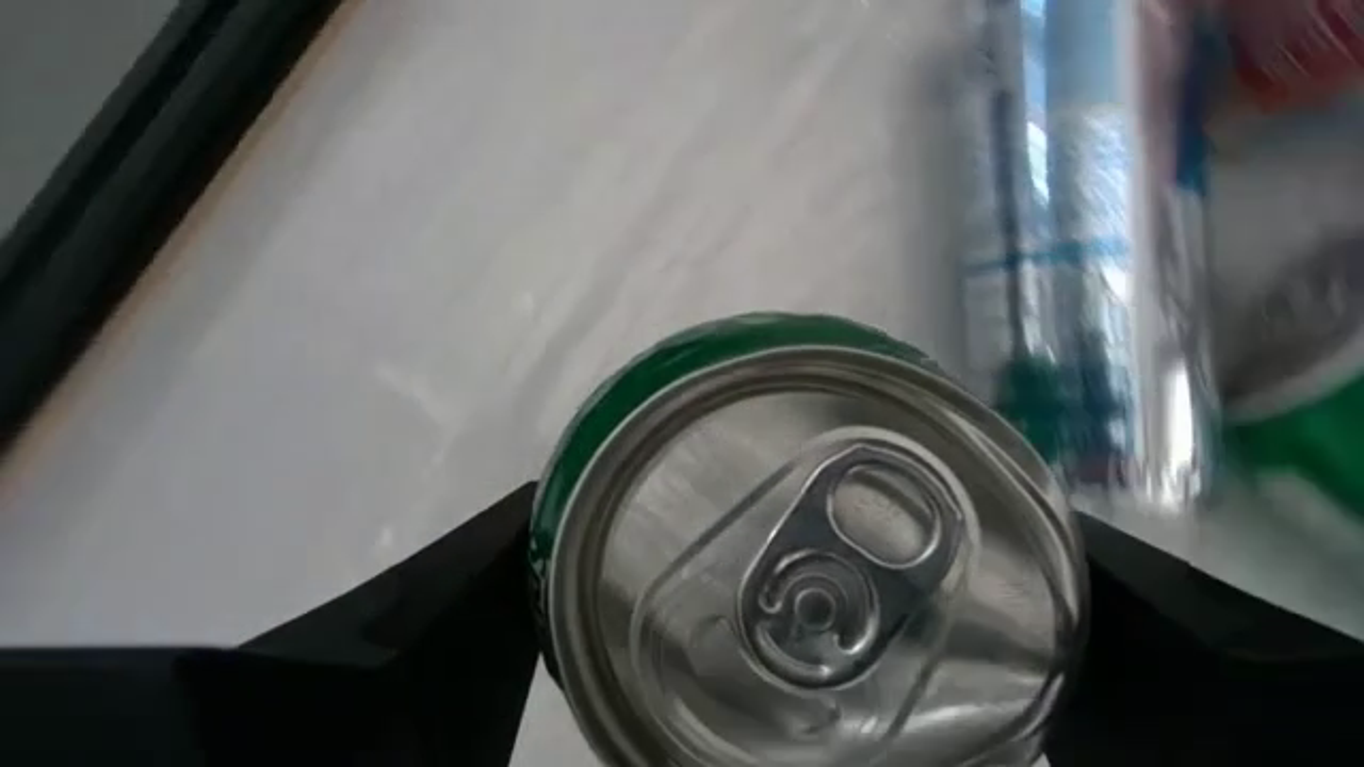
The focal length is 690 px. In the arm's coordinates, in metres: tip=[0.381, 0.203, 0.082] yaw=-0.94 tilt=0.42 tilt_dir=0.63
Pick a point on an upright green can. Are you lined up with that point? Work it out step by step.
Upright green can: pixel (810, 576)
Spot straight below the gripper: (751, 509)
Offset right in the picture ≈ 0.003 m
Offset up in the picture ≈ -0.004 m
Picture right, in the arm's axes = (cos(yaw), sin(yaw)) = (cos(-0.94), sin(-0.94)) = (0.590, -0.808)
Picture up, in the arm's axes = (-sin(yaw), cos(yaw)) = (0.808, 0.590)
Move = offset right × picture right + offset up × picture up = 0.003 × (0.590, -0.808) + (-0.004) × (0.808, 0.590) = (-0.001, -0.005) m
Target = tip + move = (0.381, 0.203) + (-0.001, -0.005) = (0.380, 0.198) m
Distance to move = √((-0.001)² + (-0.005)²) = 0.005 m
Lined up (within 0.02 m)? 0.005 < 0.02, so yes
